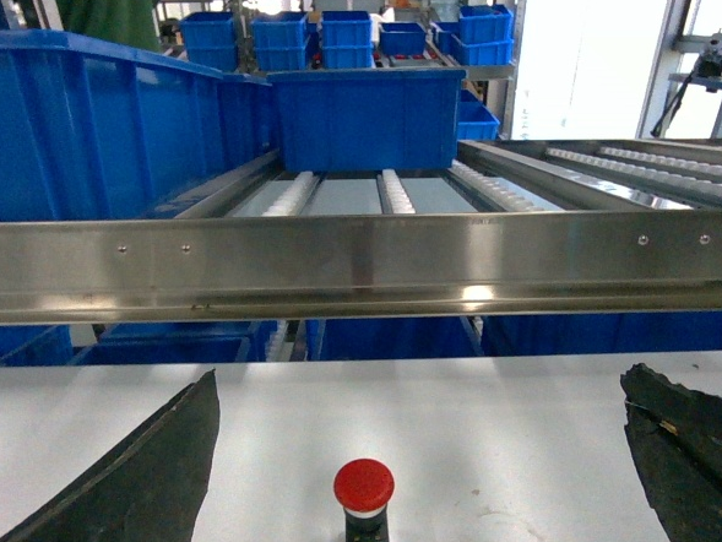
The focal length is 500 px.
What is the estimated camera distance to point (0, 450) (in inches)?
17.39

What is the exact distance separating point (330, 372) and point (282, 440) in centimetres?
9.9

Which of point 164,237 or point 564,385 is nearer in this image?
point 164,237

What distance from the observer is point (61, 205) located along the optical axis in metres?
0.47

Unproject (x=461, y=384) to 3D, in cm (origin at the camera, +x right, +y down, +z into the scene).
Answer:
(10.1, 11.4, 49.2)

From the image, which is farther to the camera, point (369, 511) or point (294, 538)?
point (294, 538)

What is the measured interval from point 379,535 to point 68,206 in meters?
0.40

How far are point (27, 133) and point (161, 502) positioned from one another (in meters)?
0.46

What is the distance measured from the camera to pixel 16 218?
0.45 m

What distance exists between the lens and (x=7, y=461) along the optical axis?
1.409 ft

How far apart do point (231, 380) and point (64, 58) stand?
1.056 ft

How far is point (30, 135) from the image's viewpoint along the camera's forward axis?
429mm

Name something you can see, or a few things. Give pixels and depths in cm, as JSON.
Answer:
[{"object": "red button", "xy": [364, 498], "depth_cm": 29.3}]

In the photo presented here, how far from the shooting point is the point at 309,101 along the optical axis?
2.855 ft

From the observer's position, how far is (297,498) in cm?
38.0

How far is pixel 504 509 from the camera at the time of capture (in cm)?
36.6

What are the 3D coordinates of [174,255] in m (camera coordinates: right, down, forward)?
(-0.157, -0.013, 0.421)

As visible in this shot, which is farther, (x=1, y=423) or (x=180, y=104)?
(x=180, y=104)
